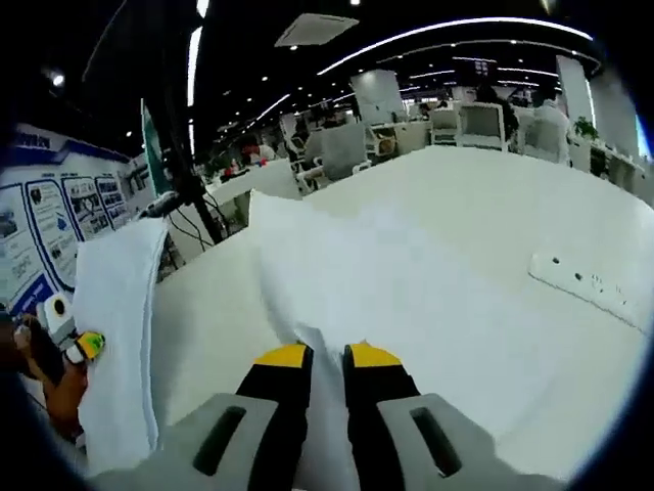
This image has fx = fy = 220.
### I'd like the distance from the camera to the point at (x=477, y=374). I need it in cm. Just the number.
8.8

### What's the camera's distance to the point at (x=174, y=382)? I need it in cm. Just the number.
13.6

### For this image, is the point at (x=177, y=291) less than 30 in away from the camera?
yes

